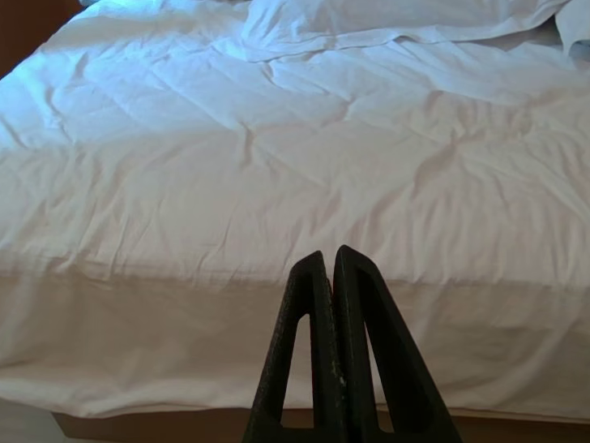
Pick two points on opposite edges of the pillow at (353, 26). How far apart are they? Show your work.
Actual span ≈ 59.8 cm
Opposite edges: (244, 26), (536, 26)
Apparent span = 536 - 244 = 292 px
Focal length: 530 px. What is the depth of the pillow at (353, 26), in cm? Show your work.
Distance from the camera = focal length × actual span / apparent span = 530 × 59.8 / 292 = 108.5 cm
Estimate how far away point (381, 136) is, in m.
0.810
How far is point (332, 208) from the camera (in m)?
0.682
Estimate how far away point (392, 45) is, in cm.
107.1
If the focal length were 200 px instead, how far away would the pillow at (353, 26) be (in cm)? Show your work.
Distance from the camera = focal length × actual span / apparent span = 200 × 59.8 / 292 = 41.0 cm
